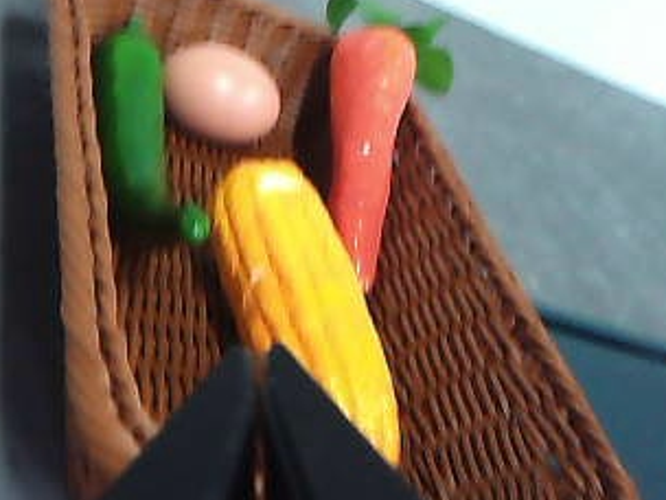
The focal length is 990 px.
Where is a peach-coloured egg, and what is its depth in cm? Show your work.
Pixel: (222, 95)
Edge pixels: (224, 44), (224, 143)
Apparent size = 143 - 44 = 99 px
True size: about 4.6 cm
Depth = focal length * true size / apparent size = 990 * 4.6 / 99 = 46.0 cm
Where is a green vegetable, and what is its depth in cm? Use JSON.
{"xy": [132, 121], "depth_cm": 38.8}
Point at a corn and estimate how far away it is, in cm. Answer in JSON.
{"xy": [305, 290], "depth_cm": 33.4}
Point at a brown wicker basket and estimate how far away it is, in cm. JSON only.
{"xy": [491, 459], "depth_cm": 35.4}
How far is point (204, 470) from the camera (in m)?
0.090
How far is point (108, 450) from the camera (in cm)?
23.4
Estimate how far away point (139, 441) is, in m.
0.237
